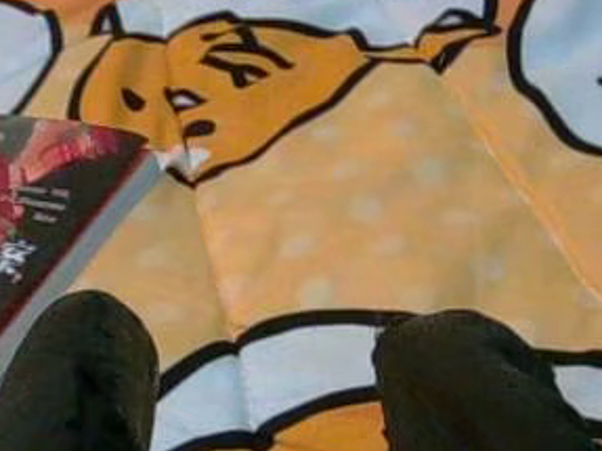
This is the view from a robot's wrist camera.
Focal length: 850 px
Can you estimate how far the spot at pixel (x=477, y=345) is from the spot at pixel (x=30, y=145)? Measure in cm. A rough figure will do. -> About 26 cm, straight-line.
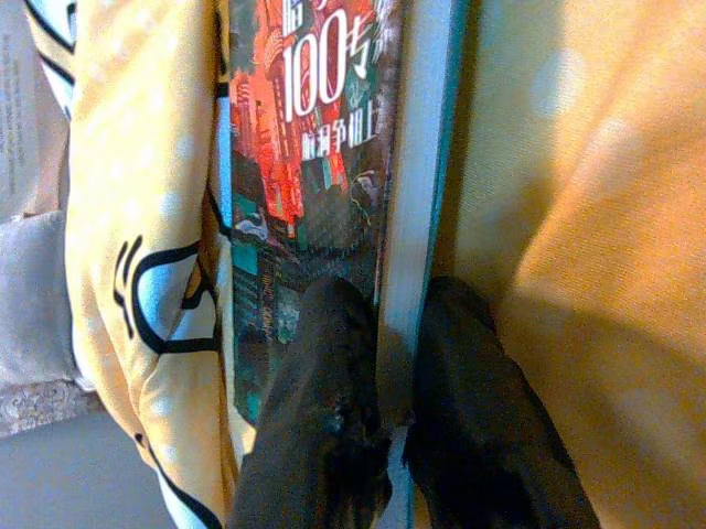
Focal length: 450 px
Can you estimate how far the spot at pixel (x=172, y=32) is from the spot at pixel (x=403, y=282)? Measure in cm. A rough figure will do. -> About 17 cm, straight-line.
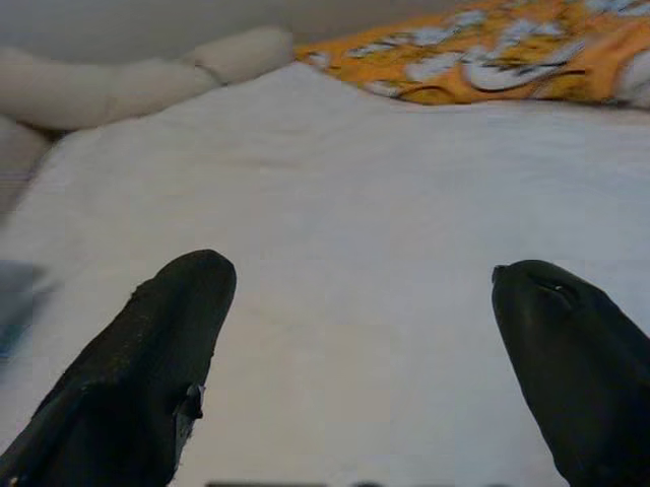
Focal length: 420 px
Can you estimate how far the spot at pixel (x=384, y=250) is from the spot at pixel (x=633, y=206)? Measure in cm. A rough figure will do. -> About 26 cm, straight-line.
